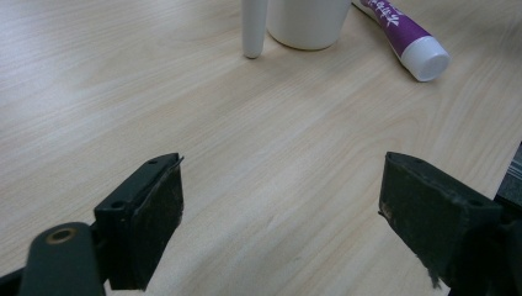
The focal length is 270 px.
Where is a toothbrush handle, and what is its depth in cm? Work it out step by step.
Position in the image: (257, 12)
Edge pixels: (243, 29), (265, 29)
Span in the image = 265 - 243 = 22 px
True span: about 1.7 cm
Distance = focal length * true span / span in the image = 270 * 1.7 / 22 = 20.9 cm
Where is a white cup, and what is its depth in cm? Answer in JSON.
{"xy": [302, 21], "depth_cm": 22.0}
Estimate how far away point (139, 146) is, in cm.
16.1
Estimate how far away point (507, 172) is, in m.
0.18
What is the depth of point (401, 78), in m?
0.23
